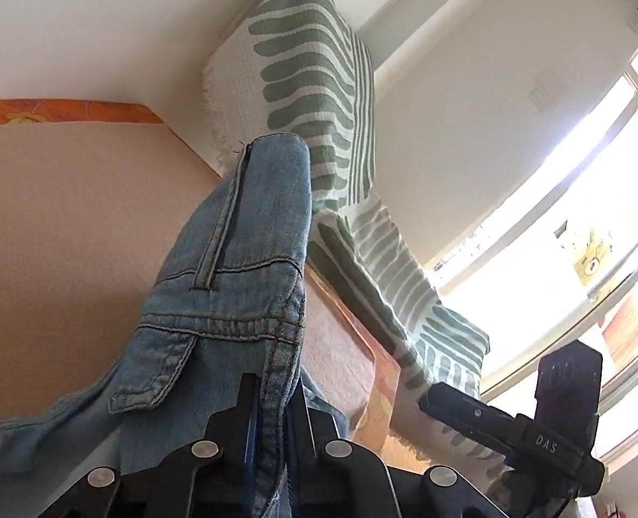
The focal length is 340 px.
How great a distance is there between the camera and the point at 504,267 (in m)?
1.402

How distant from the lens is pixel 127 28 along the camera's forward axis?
12.63 inches

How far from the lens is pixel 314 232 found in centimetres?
54.4

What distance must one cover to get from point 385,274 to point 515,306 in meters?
0.981

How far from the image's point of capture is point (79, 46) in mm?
283

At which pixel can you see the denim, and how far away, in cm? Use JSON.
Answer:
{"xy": [235, 272], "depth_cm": 12.7}

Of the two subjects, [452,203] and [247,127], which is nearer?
[247,127]

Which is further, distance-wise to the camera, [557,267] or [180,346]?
[557,267]

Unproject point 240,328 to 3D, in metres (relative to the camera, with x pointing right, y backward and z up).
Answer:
(-0.028, -0.117, -0.025)

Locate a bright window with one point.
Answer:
[608,206]

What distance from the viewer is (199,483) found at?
0.061 m

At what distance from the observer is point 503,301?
1.442m

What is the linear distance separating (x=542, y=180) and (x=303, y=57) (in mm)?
1218

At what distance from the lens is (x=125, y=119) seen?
0.400m

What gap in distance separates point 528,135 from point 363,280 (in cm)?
100.2

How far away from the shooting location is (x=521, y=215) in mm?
1222

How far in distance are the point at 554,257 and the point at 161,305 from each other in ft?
5.632

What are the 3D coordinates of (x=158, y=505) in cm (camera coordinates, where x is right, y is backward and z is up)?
(-3.1, -4.9, -5.0)

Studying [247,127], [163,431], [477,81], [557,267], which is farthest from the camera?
[557,267]
